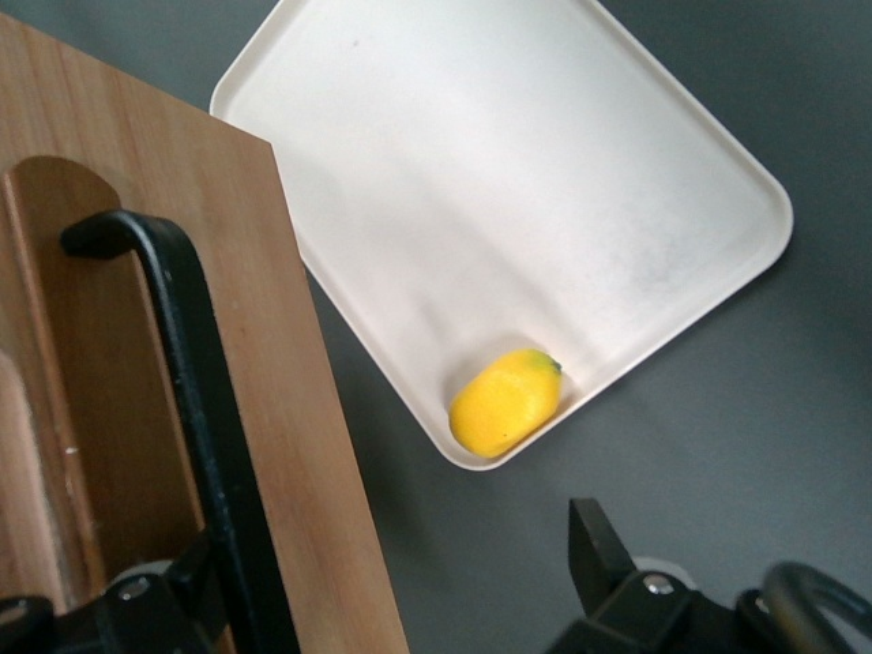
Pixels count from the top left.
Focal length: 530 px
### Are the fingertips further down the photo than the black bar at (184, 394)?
Yes

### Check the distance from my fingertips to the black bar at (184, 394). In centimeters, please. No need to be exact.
About 7 centimeters

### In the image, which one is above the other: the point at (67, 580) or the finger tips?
The finger tips

